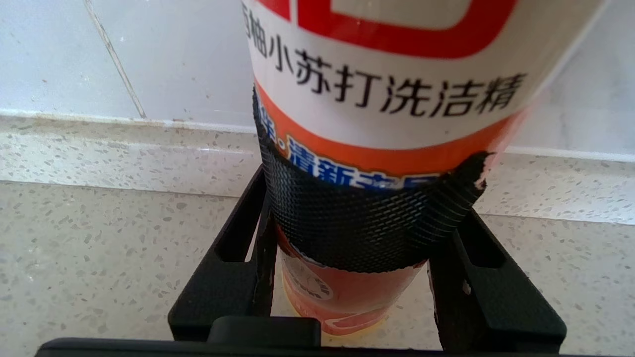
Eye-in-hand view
nearer the camera, pixel (232, 266) or pixel (535, 154)	Pixel (232, 266).
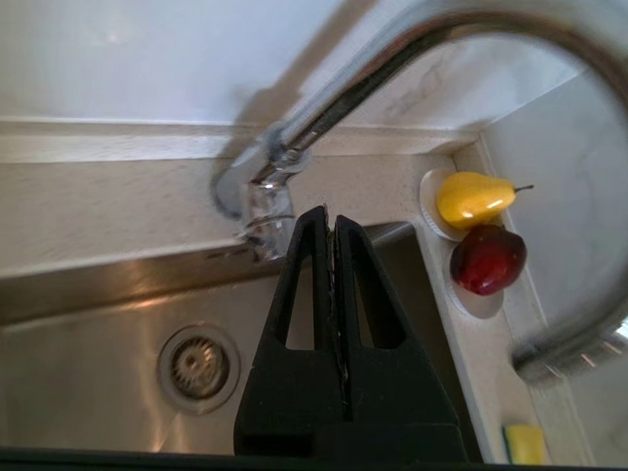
nearer the camera, pixel (33, 265) or pixel (540, 23)	Pixel (540, 23).
